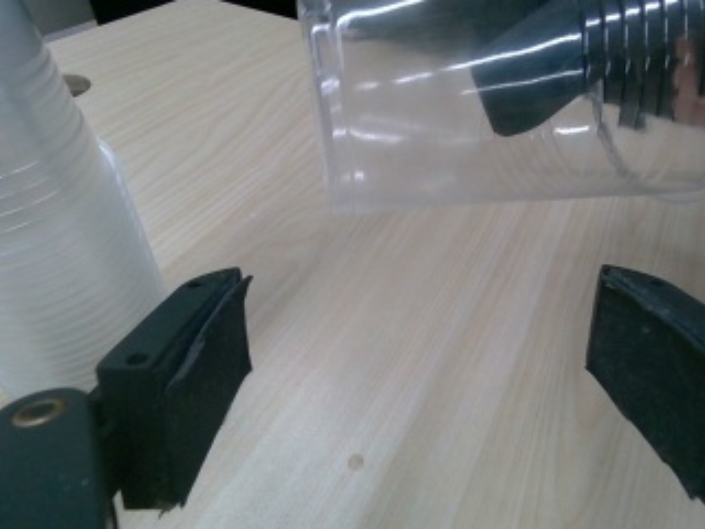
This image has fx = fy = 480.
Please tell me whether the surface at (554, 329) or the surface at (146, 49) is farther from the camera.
The surface at (146, 49).
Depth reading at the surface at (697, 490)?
~0.070 meters.
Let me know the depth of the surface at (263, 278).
~0.259 meters.
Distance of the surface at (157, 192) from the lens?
~0.308 meters.
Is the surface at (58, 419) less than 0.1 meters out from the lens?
Yes.
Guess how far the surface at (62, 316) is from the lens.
~0.161 meters.
